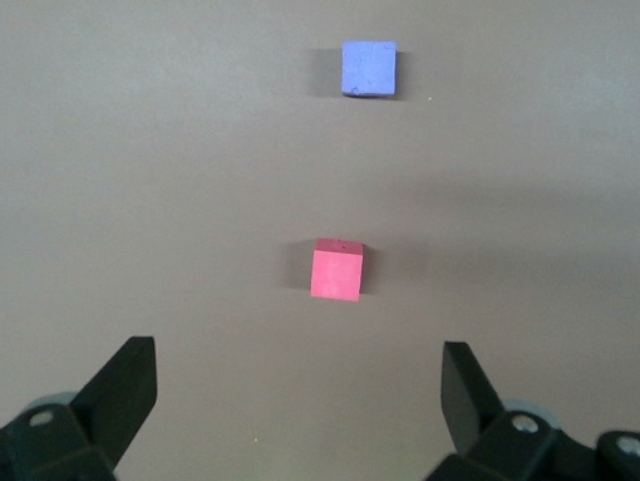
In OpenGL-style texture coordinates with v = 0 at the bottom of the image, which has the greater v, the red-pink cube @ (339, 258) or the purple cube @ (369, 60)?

The purple cube

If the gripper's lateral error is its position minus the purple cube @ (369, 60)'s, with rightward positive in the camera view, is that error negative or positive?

Negative

